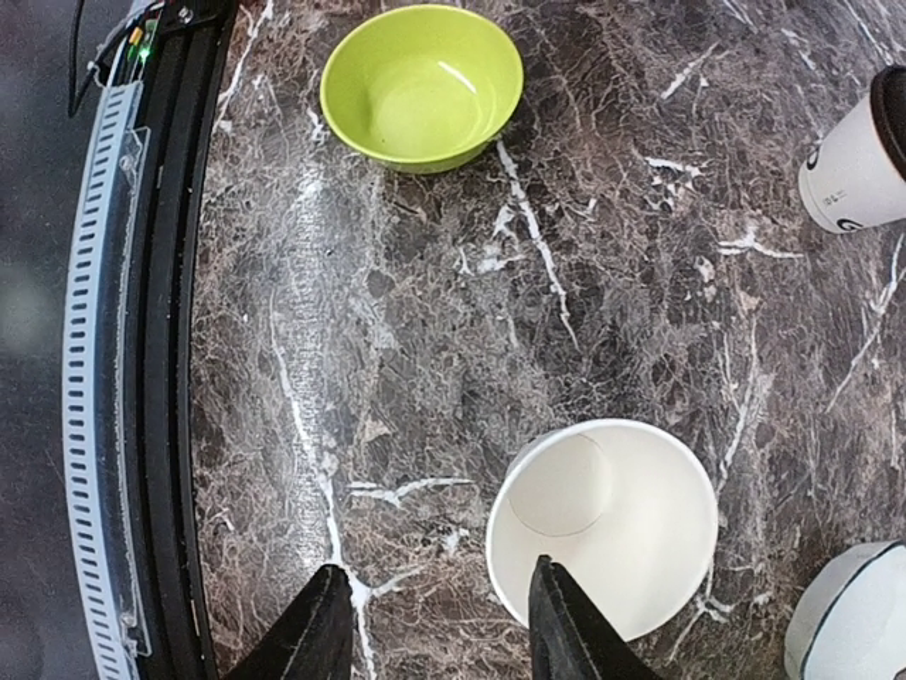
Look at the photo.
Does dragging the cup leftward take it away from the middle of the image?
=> No
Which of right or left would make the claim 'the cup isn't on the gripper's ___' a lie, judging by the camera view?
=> Right
